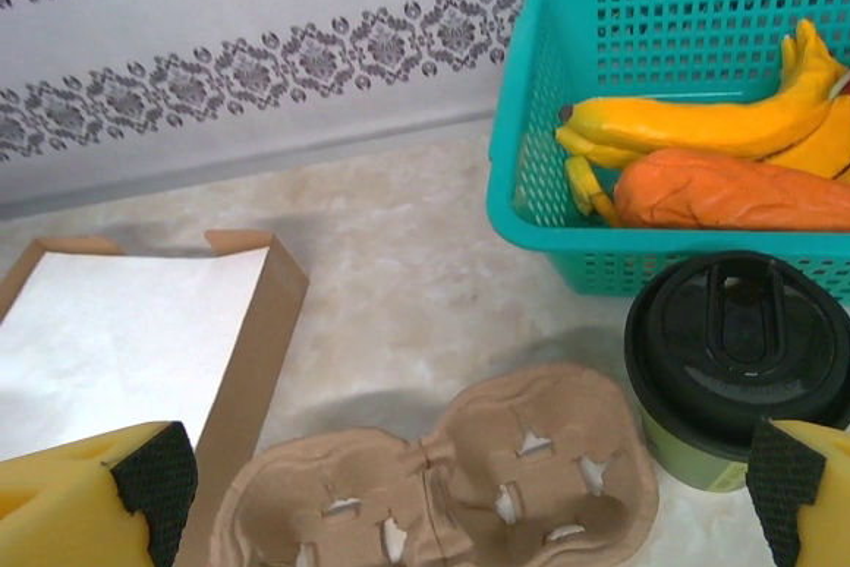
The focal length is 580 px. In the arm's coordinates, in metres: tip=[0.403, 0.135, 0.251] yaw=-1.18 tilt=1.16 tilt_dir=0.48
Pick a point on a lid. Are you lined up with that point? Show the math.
Lid: at (740, 340)
Going straight down, the gripper lands: below the image
Error right in the image ≈ 0.081 m
Error up in the image ≈ 0.076 m
Image right, in the arm's axes = (cos(yaw), sin(yaw)) = (cos(-1.18), sin(-1.18)) = (0.381, -0.925)
Image up, in the arm's axes = (-sin(yaw), cos(yaw)) = (0.925, 0.381)
Move = error right · image right + error up · image up = 0.081 · (0.381, -0.925) + 0.076 · (0.925, 0.381) = (0.101, -0.046) m
Target = tip + move = (0.403, 0.135) + (0.101, -0.046) = (0.504, 0.089) m
Length of the move = √(0.101² + (-0.046)²) = 0.111 m
Lined up (within 0.02 m)? 0.111 ≥ 0.02, so no
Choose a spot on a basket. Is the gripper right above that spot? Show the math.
Basket: at (689, 28)
Going straight down, the gripper lands: below the image
Error right in the image ≈ 0.138 m
Error up in the image ≈ 0.367 m
Image right, in the arm's axes = (cos(yaw), sin(yaw)) = (cos(-1.18), sin(-1.18)) = (0.381, -0.925)
Image up, in the arm's axes = (-sin(yaw), cos(yaw)) = (0.925, 0.381)
Move = error right · image right + error up · image up = 0.138 · (0.381, -0.925) + 0.367 · (0.925, 0.381) = (0.392, 0.012) m
Target = tip + move = (0.403, 0.135) + (0.392, 0.012) = (0.795, 0.147) m
Length of the move = √(0.392² + 0.012²) = 0.392 m
Lined up (within 0.02 m)? 0.392 ≥ 0.02, so no
